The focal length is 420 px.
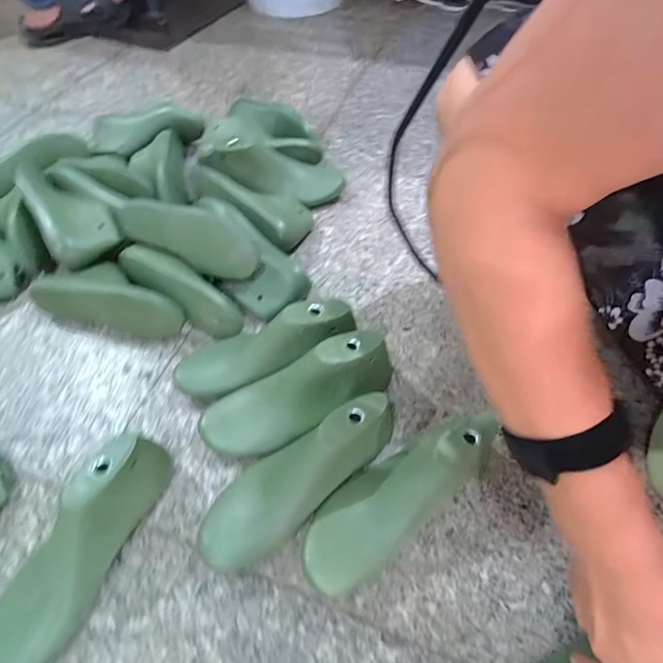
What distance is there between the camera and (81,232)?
539mm

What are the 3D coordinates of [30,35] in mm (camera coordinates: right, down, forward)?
(-804, -789, 1116)

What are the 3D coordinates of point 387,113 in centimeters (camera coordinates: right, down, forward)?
(11.0, -42.7, 81.9)

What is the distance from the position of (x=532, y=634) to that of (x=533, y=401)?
248mm

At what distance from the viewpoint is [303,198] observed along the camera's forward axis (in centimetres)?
63.9

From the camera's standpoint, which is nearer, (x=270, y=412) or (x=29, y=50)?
(x=270, y=412)

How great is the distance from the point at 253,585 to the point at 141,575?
0.104 m

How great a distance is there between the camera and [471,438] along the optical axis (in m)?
0.353

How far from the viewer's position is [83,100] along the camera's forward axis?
3.013 ft

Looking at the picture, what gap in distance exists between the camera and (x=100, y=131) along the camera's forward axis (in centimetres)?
75.6

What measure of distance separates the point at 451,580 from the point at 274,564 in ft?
0.515

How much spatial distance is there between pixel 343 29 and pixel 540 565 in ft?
4.017

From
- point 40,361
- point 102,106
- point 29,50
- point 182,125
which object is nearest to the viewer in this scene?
point 40,361

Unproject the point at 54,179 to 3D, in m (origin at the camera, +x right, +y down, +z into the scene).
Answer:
(-0.404, -0.222, 0.610)

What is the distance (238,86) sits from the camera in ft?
3.027

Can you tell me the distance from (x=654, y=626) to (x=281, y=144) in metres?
0.669

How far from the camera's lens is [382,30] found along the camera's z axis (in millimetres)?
1064

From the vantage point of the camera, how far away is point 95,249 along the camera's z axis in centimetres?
54.6

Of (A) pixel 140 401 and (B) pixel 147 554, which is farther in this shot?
(A) pixel 140 401

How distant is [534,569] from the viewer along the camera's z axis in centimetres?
36.8

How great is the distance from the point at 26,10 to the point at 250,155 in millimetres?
972

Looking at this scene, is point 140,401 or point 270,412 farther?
point 140,401

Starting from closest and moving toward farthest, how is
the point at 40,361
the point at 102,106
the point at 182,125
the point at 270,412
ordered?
the point at 270,412, the point at 40,361, the point at 182,125, the point at 102,106
